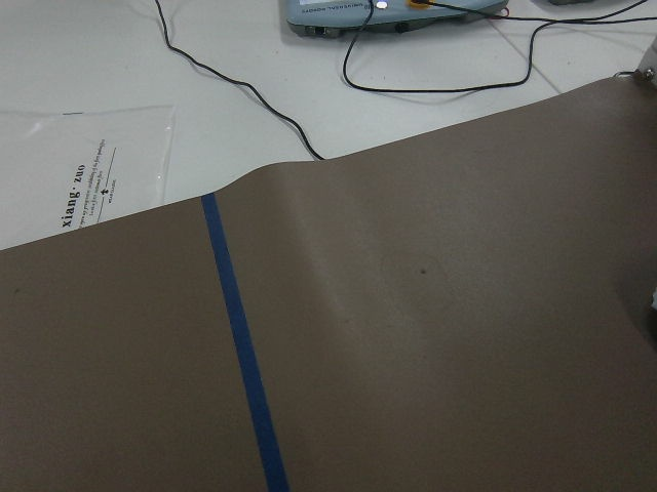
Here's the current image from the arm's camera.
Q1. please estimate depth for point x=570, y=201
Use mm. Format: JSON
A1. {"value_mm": 330}

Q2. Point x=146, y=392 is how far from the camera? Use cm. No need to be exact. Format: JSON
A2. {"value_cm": 27}

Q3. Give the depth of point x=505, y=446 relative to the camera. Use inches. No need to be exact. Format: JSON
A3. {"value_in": 10}

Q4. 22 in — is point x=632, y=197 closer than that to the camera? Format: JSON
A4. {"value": true}

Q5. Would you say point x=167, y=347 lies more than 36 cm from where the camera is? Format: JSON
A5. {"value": false}

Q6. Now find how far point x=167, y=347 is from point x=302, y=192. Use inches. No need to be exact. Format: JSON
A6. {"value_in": 6}

